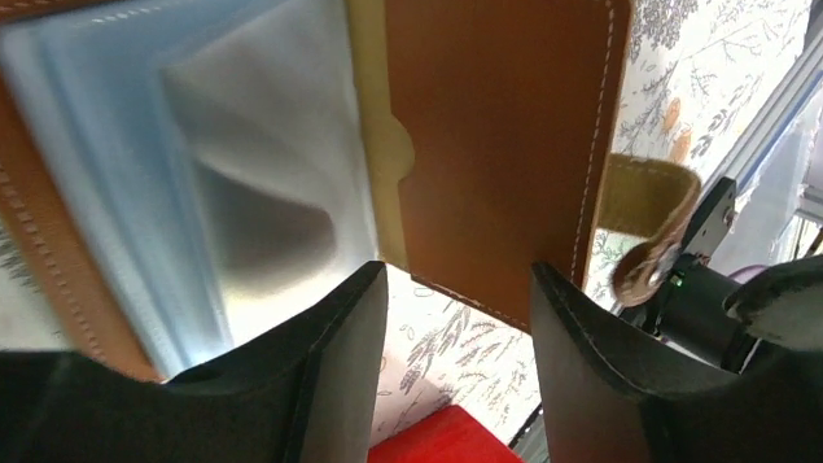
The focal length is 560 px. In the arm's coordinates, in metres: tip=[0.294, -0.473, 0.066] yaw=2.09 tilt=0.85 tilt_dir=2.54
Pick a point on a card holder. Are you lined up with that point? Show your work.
Card holder: at (486, 125)
Spot straight below the gripper: (359, 205)
Offset right in the picture ~ 0.011 m
Offset up in the picture ~ 0.037 m
Picture right, in the arm's axes = (cos(yaw), sin(yaw)) = (cos(2.09), sin(2.09)) = (-0.496, 0.868)
Picture up, in the arm's axes = (-sin(yaw), cos(yaw)) = (-0.868, -0.496)
Move = offset right * picture right + offset up * picture up = 0.011 * (-0.496, 0.868) + 0.037 * (-0.868, -0.496) = (-0.038, -0.009) m
Goal = tip + move = (0.294, -0.473) + (-0.038, -0.009) = (0.256, -0.482) m
Length of the move = sqrt((-0.038)**2 + (-0.009)**2) = 0.039 m
Lined up (within 0.02 m)? 0.039 >= 0.02, so no
